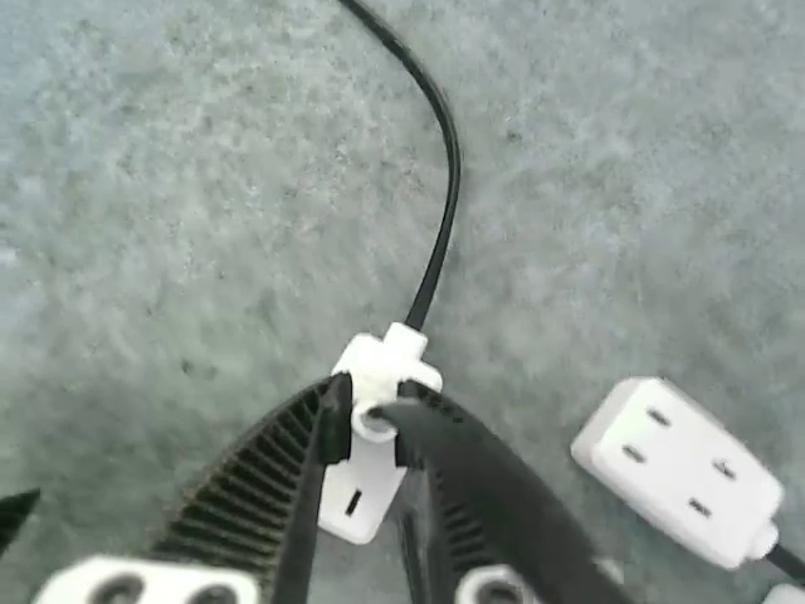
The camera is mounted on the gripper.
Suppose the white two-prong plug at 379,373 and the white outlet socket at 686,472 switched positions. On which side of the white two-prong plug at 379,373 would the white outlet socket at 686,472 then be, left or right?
Left

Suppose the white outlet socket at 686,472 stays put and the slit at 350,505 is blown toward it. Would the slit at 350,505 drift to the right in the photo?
Yes

